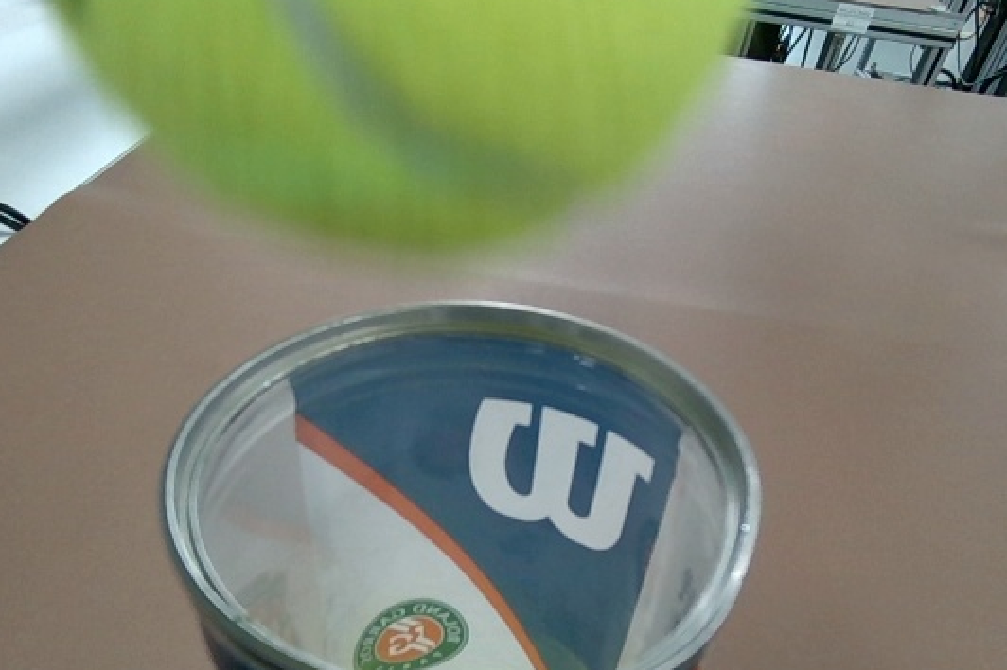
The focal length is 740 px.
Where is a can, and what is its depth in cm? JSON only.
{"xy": [462, 525], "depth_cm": 16.0}
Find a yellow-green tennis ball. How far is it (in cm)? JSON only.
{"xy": [421, 108], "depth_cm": 11.1}
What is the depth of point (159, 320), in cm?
46.1
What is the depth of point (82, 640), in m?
0.29
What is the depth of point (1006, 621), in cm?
34.8
